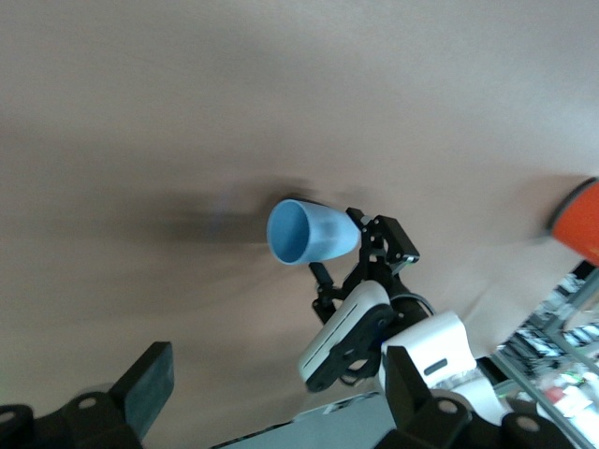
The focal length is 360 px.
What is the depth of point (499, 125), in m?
0.587
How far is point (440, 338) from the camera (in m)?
0.311
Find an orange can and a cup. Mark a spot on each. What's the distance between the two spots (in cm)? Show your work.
Orange can: pixel (575, 220), depth ≈ 88.8 cm
Cup: pixel (294, 220), depth ≈ 44.5 cm
Gap in the image plane ≈ 68.3 cm
Depth gap = 88.8 - 44.5 = 44.3 cm
Total distance = sqrt(gap in the image plane^2 + depth gap^2) = sqrt(68.3^2 + 44.3^2) = 81.4 cm
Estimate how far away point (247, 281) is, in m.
0.517
